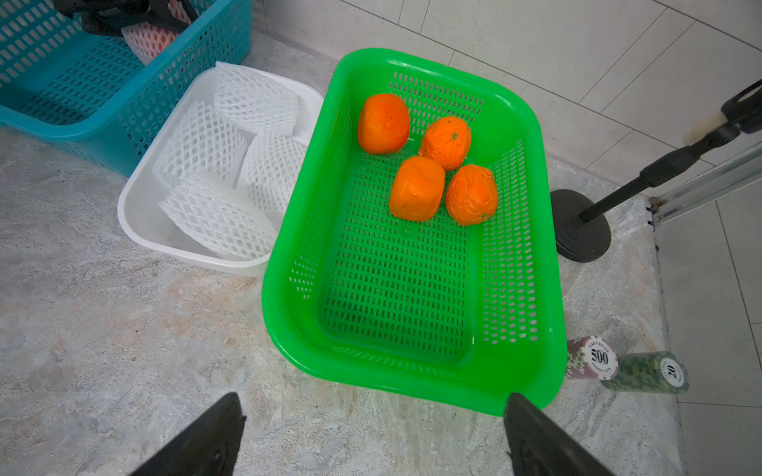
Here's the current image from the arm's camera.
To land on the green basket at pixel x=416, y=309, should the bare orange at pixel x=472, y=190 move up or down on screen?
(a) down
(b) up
a
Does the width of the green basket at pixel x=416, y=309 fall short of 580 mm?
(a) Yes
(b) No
a
